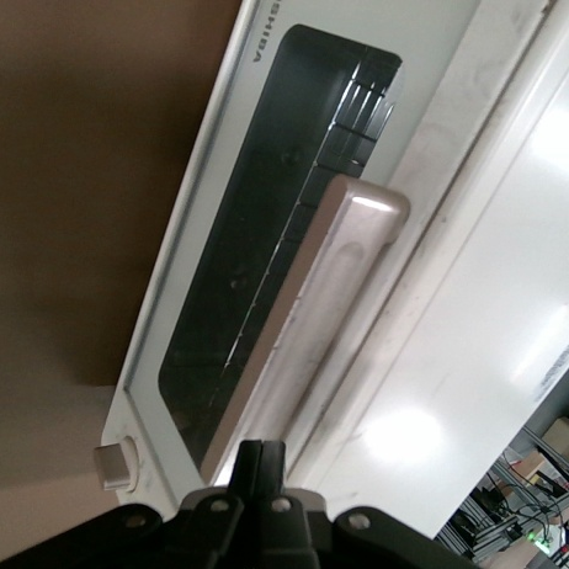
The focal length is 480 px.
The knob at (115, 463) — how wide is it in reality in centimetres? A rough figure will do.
3

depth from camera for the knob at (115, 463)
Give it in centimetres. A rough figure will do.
32

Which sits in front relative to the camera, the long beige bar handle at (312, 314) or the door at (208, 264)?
long beige bar handle

